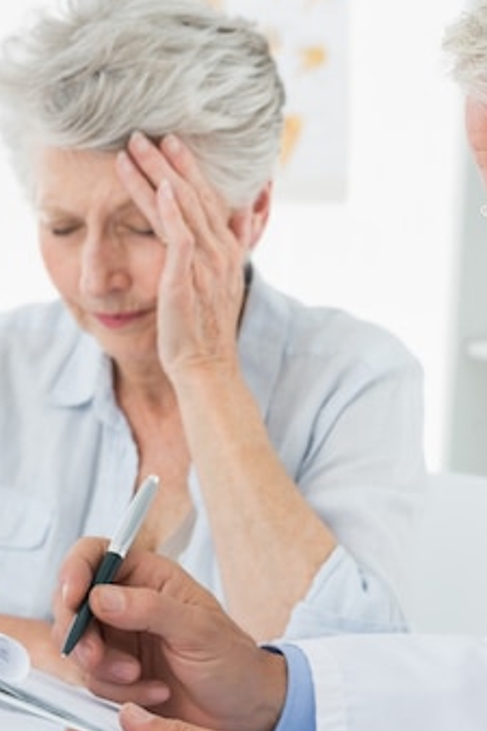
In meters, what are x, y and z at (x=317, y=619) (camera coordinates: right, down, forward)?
(0.06, 0.21, 1.41)

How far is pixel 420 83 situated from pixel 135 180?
88 cm

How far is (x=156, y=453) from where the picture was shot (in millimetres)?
1629

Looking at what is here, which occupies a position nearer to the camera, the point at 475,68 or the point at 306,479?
the point at 475,68

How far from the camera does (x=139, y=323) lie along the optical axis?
5.27 feet

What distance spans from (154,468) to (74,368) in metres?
0.13

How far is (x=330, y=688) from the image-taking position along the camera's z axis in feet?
3.95

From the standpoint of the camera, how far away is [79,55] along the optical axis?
5.03ft

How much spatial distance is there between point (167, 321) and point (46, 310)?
0.22 meters

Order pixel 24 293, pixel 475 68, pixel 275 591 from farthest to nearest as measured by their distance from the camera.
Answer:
pixel 24 293
pixel 275 591
pixel 475 68

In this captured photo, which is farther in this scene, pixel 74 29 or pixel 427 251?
pixel 427 251

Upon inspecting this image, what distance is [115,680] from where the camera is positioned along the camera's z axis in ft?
3.93

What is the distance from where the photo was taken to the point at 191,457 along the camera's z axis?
1.56 metres

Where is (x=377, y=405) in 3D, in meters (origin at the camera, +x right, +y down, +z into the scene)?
(0.12, 0.04, 1.59)

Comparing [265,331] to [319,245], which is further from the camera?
[319,245]

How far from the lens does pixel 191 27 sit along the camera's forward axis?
155 cm

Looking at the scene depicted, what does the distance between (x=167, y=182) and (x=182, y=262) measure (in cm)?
7

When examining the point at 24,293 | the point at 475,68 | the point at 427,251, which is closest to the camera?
the point at 475,68

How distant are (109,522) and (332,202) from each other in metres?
0.92

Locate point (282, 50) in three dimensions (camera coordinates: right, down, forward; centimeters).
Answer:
(5, -44, 240)

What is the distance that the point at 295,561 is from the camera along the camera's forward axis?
1445mm

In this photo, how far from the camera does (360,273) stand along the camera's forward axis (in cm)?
239

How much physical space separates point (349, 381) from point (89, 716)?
63 cm
